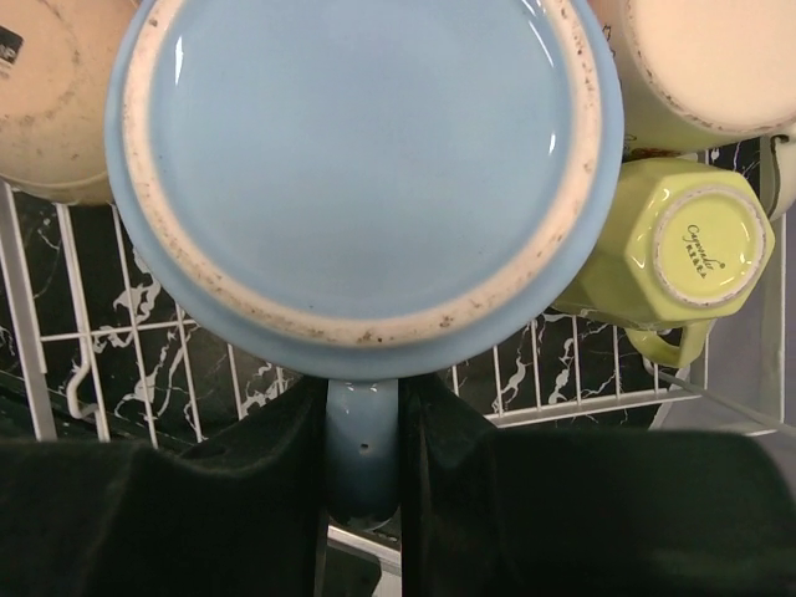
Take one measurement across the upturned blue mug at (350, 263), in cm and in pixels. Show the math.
Actual span: about 8.4 cm
Edges: (149, 263), (581, 263)
Span in pixels = 581 - 149 = 432 px
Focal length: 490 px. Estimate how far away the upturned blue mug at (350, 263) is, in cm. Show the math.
Distance = focal length * actual span / span in pixels = 490 * 8.4 / 432 = 9.5 cm
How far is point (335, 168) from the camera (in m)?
0.093
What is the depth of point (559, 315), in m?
0.348
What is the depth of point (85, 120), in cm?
18.4
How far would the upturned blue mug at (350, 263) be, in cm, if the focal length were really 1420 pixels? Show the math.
Distance = focal length * actual span / span in pixels = 1420 * 8.4 / 432 = 27.6 cm
